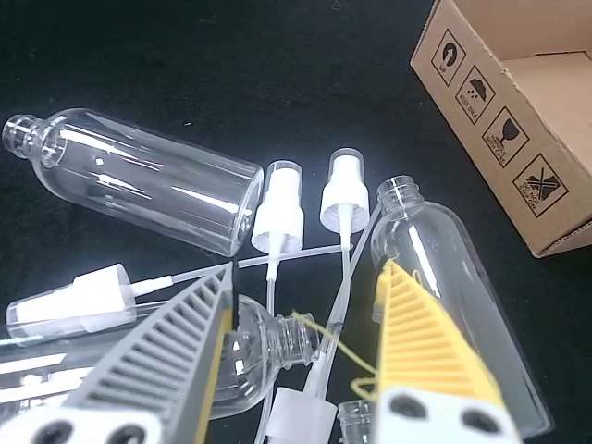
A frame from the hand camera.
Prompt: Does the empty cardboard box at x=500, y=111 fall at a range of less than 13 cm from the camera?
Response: No

